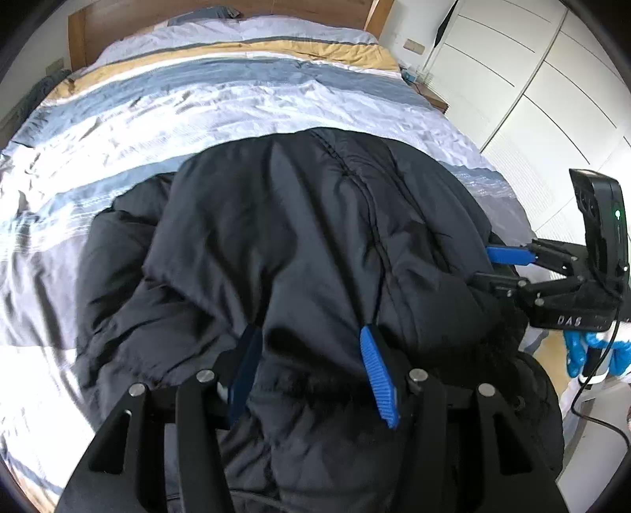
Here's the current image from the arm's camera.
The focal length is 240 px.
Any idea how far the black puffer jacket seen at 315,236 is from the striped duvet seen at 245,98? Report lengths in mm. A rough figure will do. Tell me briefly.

Around 478mm.

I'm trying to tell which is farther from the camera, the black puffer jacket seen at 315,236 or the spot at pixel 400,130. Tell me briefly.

My answer is the spot at pixel 400,130.

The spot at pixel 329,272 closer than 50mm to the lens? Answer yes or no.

No

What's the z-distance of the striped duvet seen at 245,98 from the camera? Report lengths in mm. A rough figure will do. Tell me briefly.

The striped duvet seen at 245,98 sits about 430mm away.

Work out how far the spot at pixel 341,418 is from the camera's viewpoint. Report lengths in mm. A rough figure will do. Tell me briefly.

109mm.

